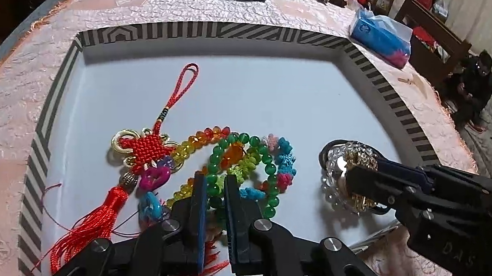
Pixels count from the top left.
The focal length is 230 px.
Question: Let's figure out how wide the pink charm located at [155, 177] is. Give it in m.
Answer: 0.018 m

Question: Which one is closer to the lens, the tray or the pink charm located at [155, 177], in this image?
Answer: the pink charm

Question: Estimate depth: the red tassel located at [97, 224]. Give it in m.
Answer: 0.107 m

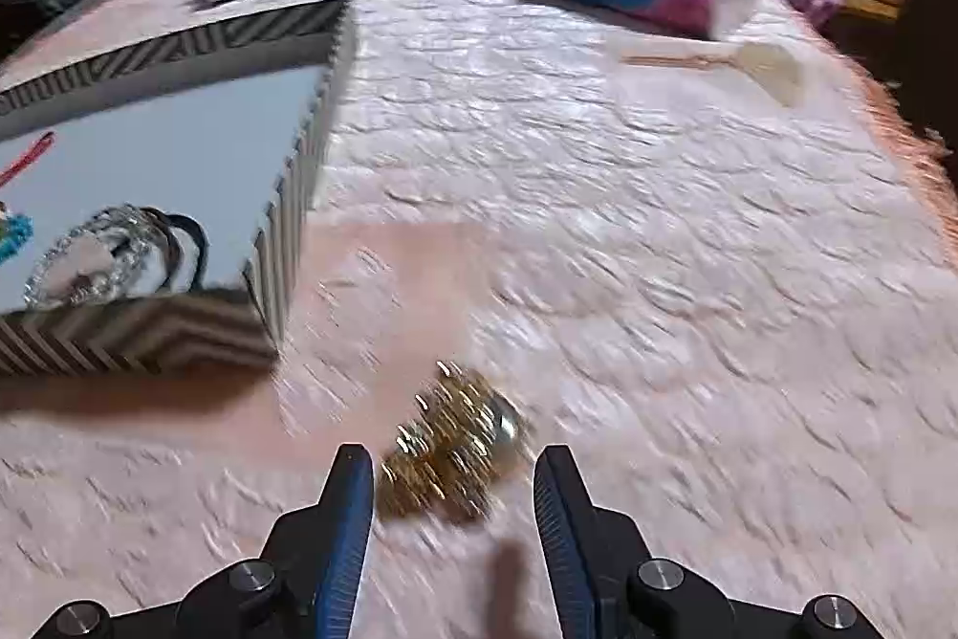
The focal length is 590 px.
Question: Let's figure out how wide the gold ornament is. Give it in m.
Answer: 0.027 m

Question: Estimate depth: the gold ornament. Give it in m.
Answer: 0.142 m

